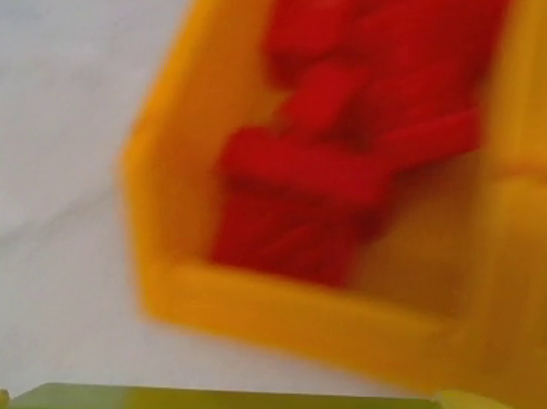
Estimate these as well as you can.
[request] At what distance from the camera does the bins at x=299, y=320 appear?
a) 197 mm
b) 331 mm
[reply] a) 197 mm
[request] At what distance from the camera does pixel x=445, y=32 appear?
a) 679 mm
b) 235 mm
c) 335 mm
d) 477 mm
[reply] b) 235 mm
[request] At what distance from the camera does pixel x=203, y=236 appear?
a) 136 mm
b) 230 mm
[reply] b) 230 mm
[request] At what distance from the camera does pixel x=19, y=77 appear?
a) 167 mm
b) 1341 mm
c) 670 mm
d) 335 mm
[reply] d) 335 mm
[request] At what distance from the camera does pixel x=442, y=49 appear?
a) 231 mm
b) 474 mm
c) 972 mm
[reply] a) 231 mm
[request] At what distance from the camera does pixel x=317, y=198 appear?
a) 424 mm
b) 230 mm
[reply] b) 230 mm
